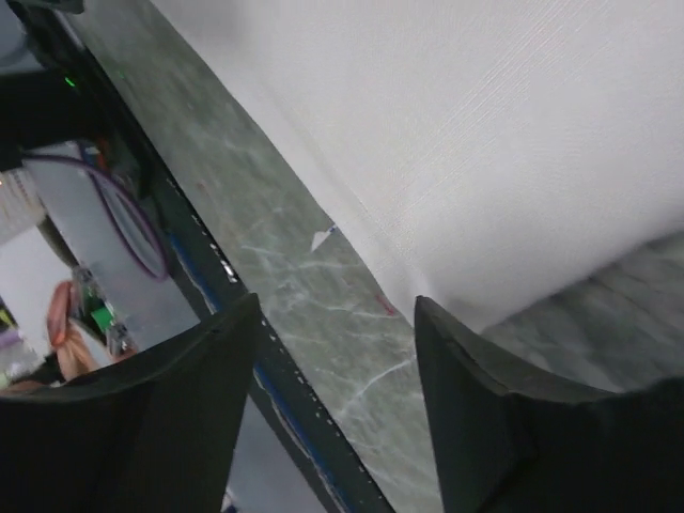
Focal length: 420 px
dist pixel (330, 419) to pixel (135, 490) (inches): 10.3
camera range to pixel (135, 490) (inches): 2.7
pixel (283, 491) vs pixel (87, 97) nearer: pixel (87, 97)
